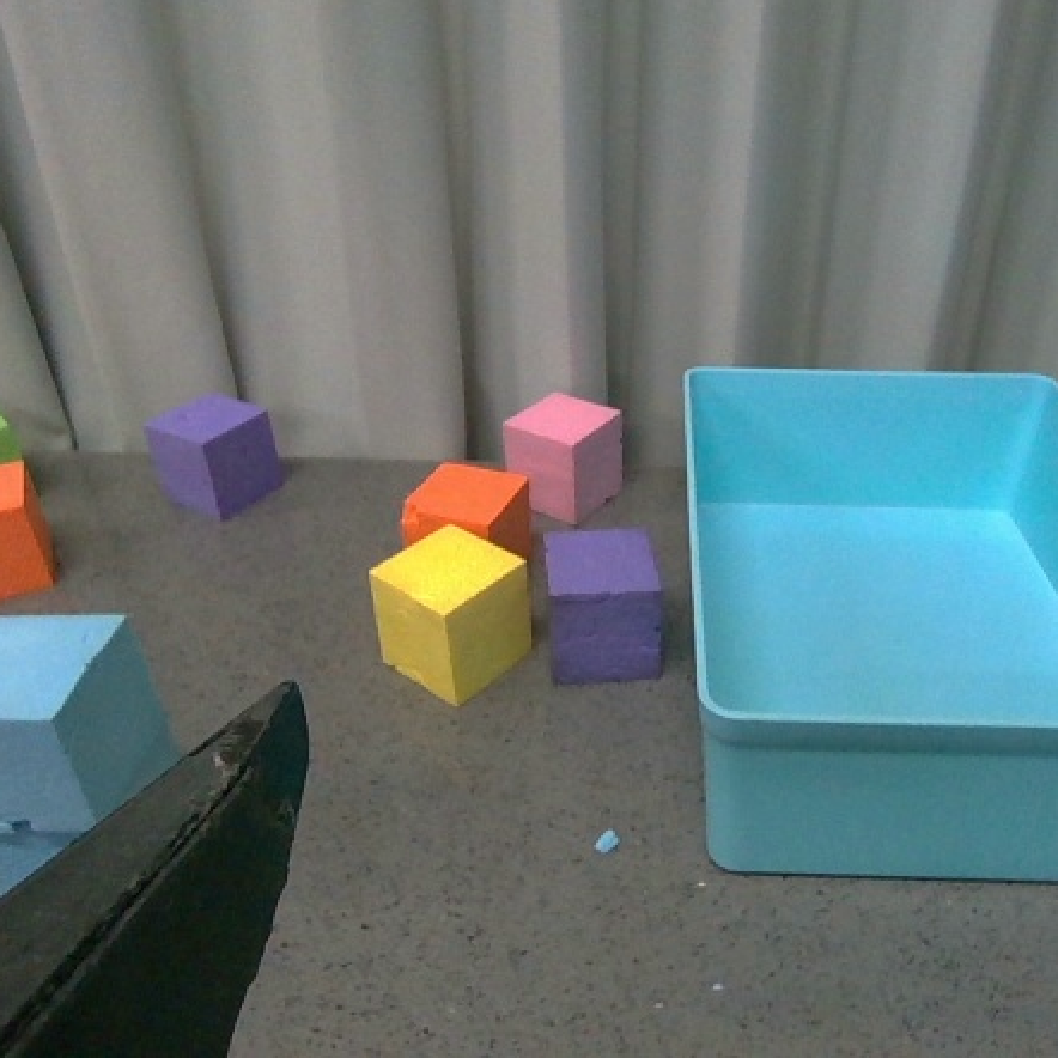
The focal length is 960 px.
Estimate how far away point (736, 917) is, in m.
0.388
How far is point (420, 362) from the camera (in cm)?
70.1
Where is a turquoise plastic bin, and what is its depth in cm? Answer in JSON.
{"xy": [932, 561], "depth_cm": 60.8}
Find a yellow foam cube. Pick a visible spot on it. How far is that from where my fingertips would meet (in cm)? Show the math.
Where the fingertips would meet: pixel (677, 709), depth ≈ 10.0 cm
Yellow foam cube: pixel (448, 597), depth ≈ 47.5 cm
Forward = object depth - fingertip depth = 47.5 - 10.0 = 37.5 cm
Right of the fingertips ≈ -8.4 cm
Down from the fingertips ≈ 2.8 cm
Total distance = √(forward² + right² + down²) = √(37.5² + (-8.4)² + 2.8²) = 38.5 cm
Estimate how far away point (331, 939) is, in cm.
38.1
